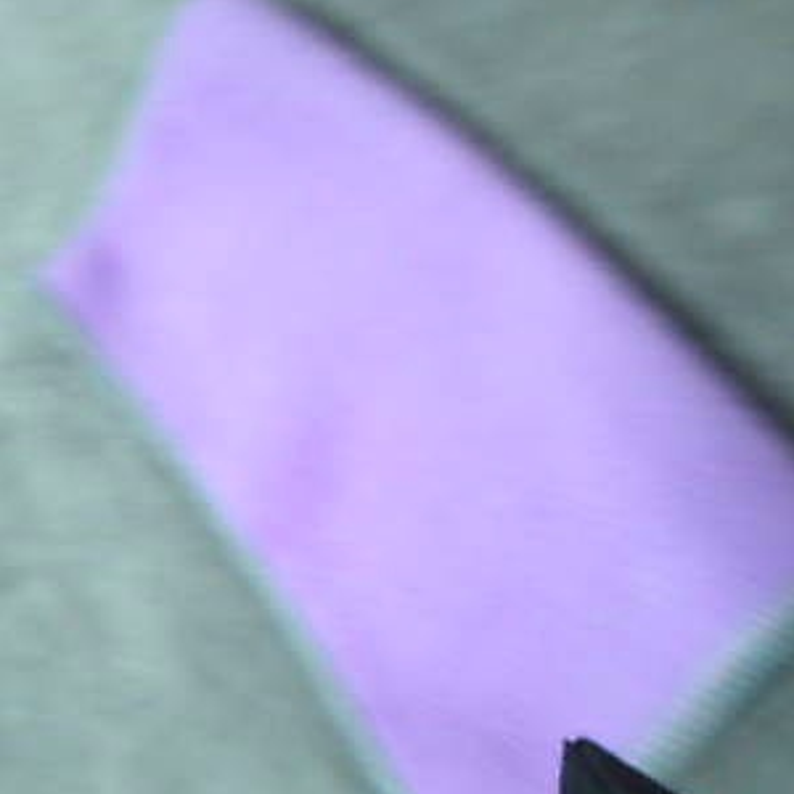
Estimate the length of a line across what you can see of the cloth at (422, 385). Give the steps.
True span: about 11.4 cm
Endpoints: (229, 534), (596, 252)
Span in pixels = sqrt((596 - 229)^2 + (534 - 252)^2) = 463 px
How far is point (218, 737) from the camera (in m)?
0.32
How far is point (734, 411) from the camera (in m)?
0.24
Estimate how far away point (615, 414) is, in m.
0.25
